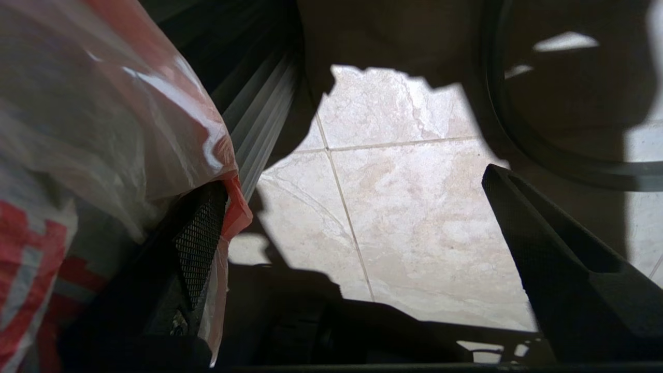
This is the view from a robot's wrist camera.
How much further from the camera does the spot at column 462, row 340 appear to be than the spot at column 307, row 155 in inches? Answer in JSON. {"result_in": 7.1}
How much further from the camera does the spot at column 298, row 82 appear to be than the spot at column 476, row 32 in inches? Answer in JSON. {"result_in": 1.7}
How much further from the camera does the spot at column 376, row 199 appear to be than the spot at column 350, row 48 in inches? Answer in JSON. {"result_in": 3.9}
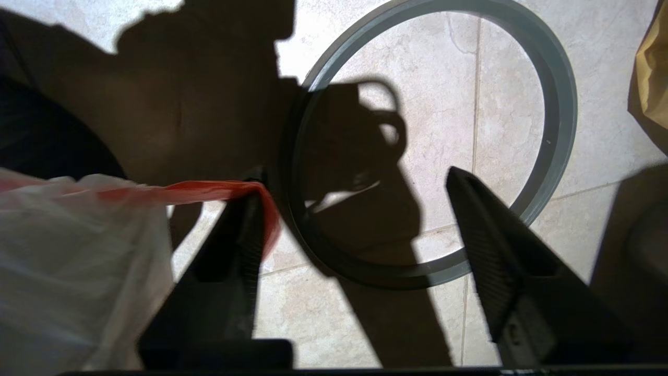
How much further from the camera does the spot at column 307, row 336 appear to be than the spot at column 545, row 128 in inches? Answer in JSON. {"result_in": 2.1}
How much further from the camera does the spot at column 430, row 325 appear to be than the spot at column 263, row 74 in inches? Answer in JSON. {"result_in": 6.3}
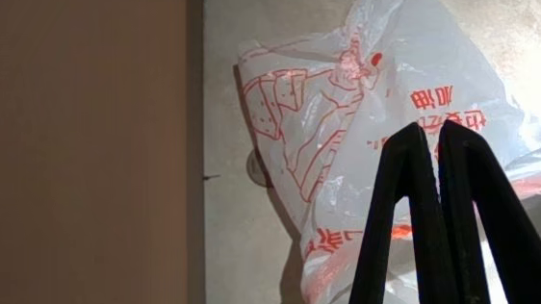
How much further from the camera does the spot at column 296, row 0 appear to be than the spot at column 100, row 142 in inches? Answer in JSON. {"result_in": 16.4}
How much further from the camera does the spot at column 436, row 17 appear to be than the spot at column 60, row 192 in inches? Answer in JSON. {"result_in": 13.0}
